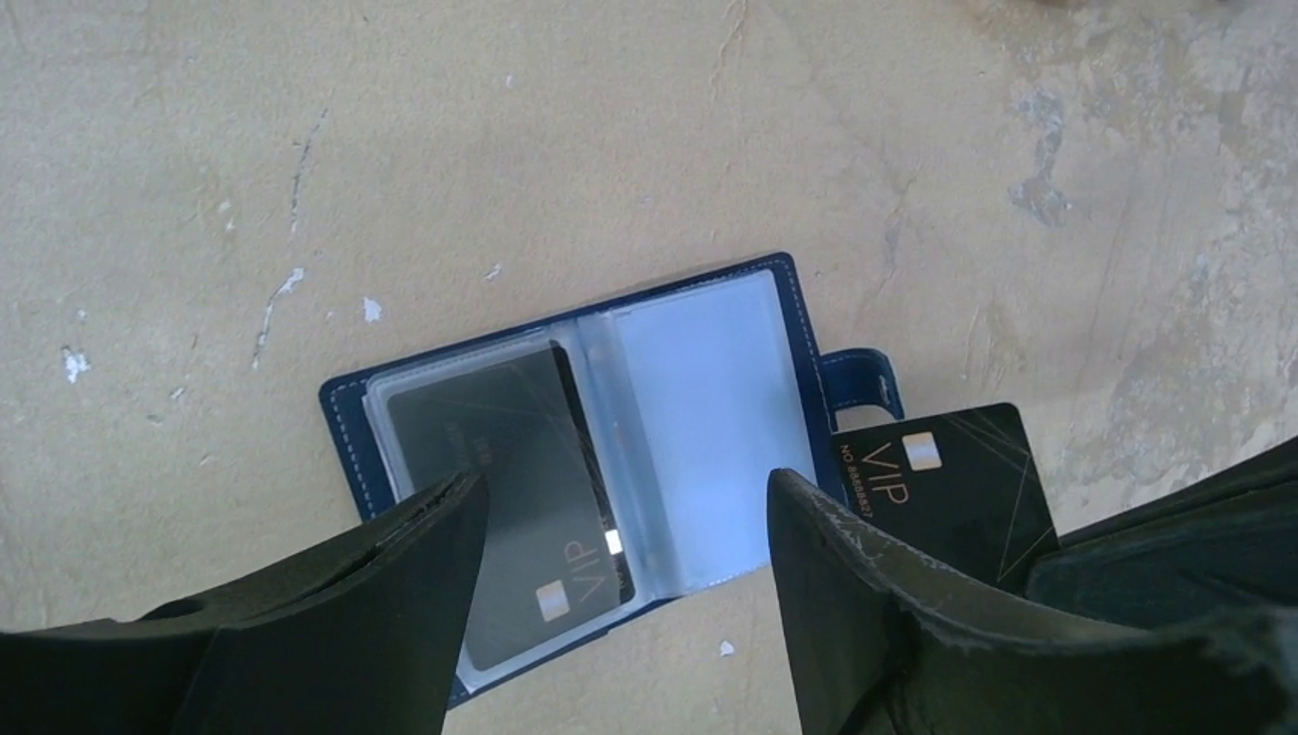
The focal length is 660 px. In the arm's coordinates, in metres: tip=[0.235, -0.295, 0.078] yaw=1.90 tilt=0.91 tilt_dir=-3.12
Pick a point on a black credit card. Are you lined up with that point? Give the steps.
Black credit card: pixel (493, 421)
Spot straight below the gripper: (567, 459)
Error right in the image ≈ -0.021 m
Error up in the image ≈ 0.012 m
Image right, in the arm's axes = (cos(yaw), sin(yaw)) = (cos(1.90), sin(1.90)) = (-0.323, 0.946)
Image up, in the arm's axes = (-sin(yaw), cos(yaw)) = (-0.946, -0.323)
Move = error right × image right + error up × image up = -0.021 × (-0.323, 0.946) + 0.012 × (-0.946, -0.323) = (-0.005, -0.024) m
Target = tip + move = (0.235, -0.295) + (-0.005, -0.024) = (0.230, -0.319) m
Length of the move = √((-0.005)² + (-0.024)²) = 0.025 m
Lined up (within 0.02 m)? 0.025 ≥ 0.02, so no
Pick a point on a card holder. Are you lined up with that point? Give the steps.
Card holder: pixel (623, 409)
Spot straight below the gripper: (567, 459)
Error right in the image ≈ 0.019 m
Error up in the image ≈ 0.015 m
Image right, in the arm's axes = (cos(yaw), sin(yaw)) = (cos(1.90), sin(1.90)) = (-0.323, 0.946)
Image up, in the arm's axes = (-sin(yaw), cos(yaw)) = (-0.946, -0.323)
Move = error right × image right + error up × image up = 0.019 × (-0.323, 0.946) + 0.015 × (-0.946, -0.323) = (-0.020, 0.013) m
Target = tip + move = (0.235, -0.295) + (-0.020, 0.013) = (0.215, -0.282) m
Length of the move = √((-0.020)² + 0.013²) = 0.024 m
Lined up (within 0.02 m)? 0.024 ≥ 0.02, so no
